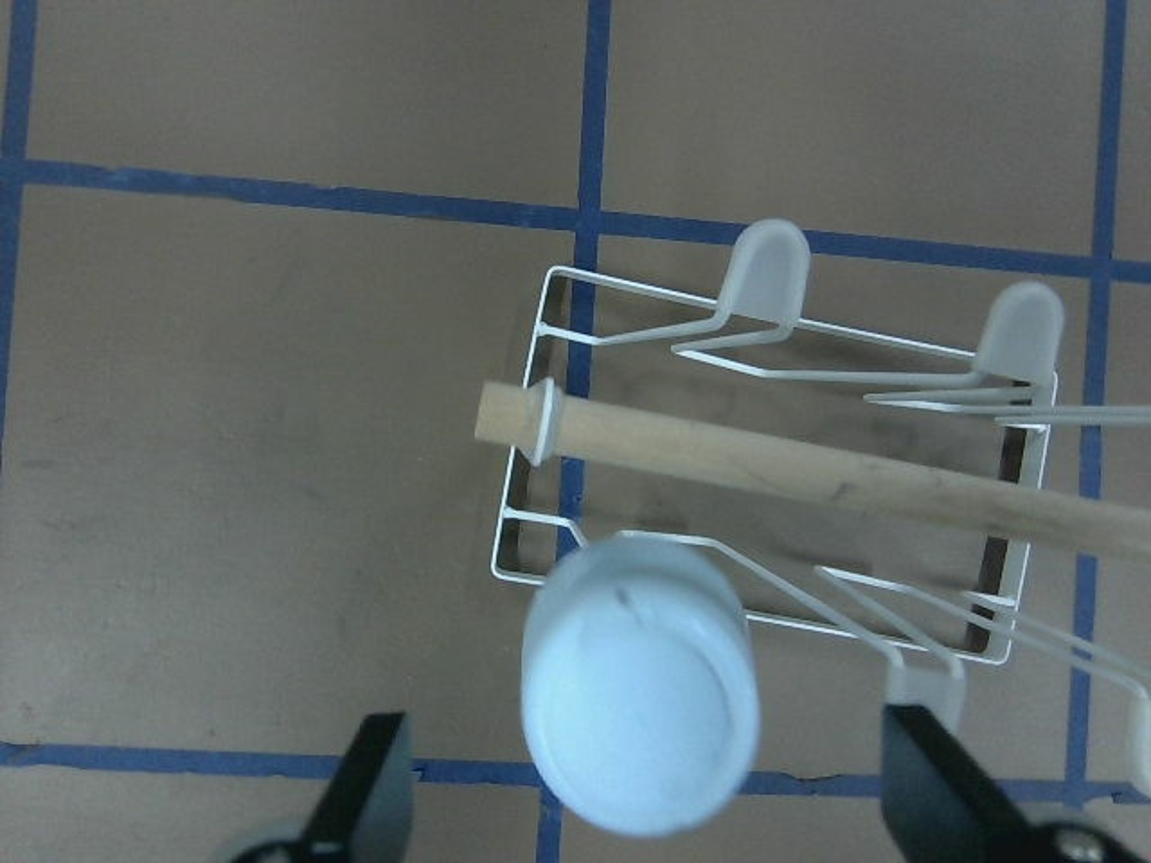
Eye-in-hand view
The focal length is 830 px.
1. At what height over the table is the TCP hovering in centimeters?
The fingertips are 20.0 cm off the table.
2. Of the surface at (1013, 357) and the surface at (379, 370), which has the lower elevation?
The one that's lower is the surface at (379, 370).
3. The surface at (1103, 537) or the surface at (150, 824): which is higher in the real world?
Of the surface at (1103, 537) and the surface at (150, 824), the surface at (1103, 537) is higher.
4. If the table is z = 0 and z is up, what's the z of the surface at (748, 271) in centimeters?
Relative to the table, the height of the surface at (748, 271) is 15.6 cm.
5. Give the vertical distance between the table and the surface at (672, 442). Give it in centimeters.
The surface at (672, 442) is 17.3 cm above the table.
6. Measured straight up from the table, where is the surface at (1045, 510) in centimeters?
Measured up from the table, the surface at (1045, 510) is at 17.4 cm.
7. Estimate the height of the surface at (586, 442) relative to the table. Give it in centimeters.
The surface at (586, 442) is 17.3 cm above the table.
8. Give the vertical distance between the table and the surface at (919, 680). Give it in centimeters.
Measured up from the table, the surface at (919, 680) is at 15.6 cm.
